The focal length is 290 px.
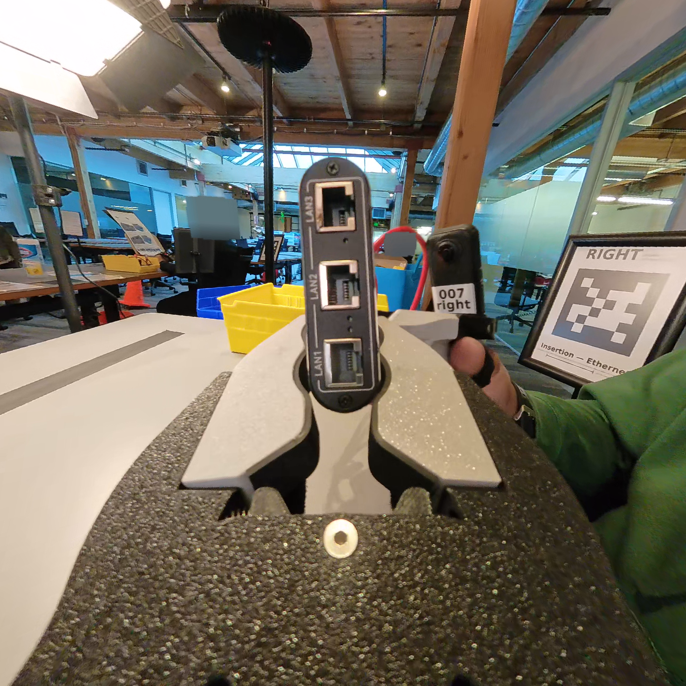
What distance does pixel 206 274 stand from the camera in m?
2.138

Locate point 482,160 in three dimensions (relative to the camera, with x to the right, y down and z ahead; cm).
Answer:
(72.5, -95.0, 149.9)

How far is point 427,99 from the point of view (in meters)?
4.214

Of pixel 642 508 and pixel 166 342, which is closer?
pixel 642 508

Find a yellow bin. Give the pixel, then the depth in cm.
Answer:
(259,315), 49.1 cm

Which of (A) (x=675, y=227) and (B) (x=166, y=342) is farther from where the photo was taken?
(A) (x=675, y=227)

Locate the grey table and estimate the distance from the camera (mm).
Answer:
(93, 389), 384 mm

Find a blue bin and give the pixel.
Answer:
[209, 302]

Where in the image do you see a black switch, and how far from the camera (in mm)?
[339, 289], 85 mm

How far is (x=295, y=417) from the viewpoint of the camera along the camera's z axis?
7.7 cm

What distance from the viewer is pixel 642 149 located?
3412 millimetres

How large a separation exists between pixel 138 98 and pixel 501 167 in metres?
5.473

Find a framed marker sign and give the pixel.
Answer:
(612,304)

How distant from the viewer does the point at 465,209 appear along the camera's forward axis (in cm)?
157.7

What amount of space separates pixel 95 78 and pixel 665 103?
7.597 metres

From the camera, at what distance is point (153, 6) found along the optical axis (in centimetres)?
39.1

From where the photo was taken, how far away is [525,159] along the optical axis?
161.82 inches

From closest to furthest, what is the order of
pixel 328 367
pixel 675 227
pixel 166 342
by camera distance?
pixel 328 367, pixel 166 342, pixel 675 227

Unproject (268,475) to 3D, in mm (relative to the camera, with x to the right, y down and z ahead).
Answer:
(-17, 30, 65)

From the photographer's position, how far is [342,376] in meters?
0.087

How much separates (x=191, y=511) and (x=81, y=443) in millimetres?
336

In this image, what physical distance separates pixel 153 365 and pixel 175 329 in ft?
0.641
